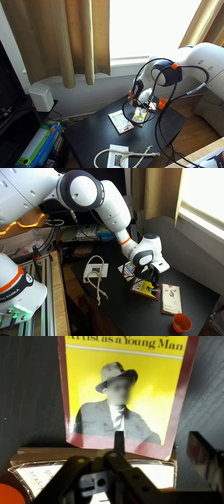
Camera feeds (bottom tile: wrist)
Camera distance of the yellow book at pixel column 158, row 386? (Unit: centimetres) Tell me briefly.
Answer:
Approximately 16.3 cm.
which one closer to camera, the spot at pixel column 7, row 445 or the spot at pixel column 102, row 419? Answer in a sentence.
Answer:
The spot at pixel column 102, row 419 is closest.
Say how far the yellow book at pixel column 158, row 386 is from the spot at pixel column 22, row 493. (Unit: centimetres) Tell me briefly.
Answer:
approx 23.9 cm
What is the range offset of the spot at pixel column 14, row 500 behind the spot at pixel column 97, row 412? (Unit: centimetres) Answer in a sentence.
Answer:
The spot at pixel column 14, row 500 is 8.6 cm farther back.
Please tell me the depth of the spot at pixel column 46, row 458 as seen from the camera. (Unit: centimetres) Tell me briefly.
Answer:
Around 21.7 cm.
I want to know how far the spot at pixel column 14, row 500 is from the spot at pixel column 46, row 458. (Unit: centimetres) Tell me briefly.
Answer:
roughly 10.0 cm
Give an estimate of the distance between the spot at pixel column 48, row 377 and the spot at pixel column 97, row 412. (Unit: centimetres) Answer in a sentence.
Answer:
They're about 5.7 cm apart.
